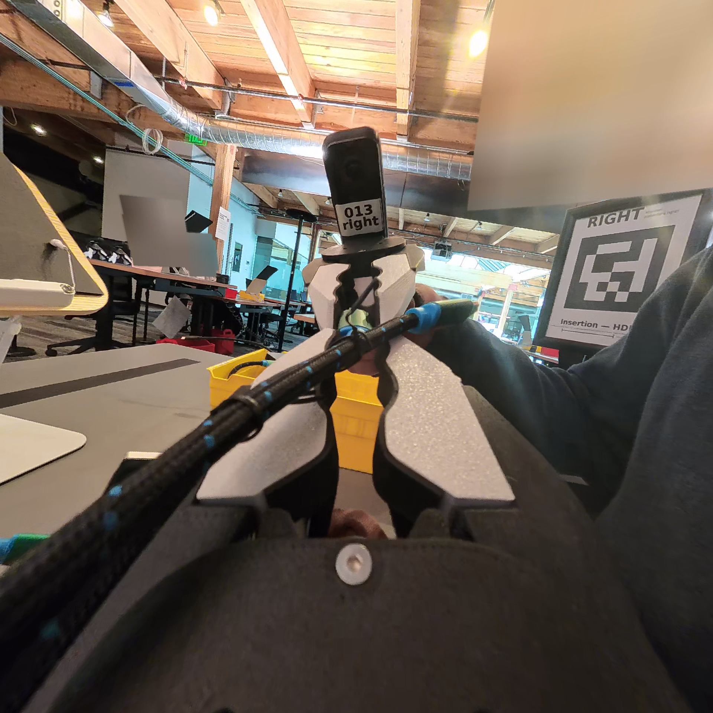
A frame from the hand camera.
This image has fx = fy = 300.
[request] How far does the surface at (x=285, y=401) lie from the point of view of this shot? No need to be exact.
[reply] It's 8 cm away.
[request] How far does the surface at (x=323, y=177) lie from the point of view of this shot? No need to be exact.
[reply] It's 425 cm away.
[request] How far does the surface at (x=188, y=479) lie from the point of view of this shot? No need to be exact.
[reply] It's 7 cm away.
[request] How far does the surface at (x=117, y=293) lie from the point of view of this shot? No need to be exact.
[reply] It's 268 cm away.
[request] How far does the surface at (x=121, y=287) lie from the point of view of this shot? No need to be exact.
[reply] It's 267 cm away.
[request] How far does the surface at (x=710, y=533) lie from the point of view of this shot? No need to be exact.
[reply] It's 16 cm away.
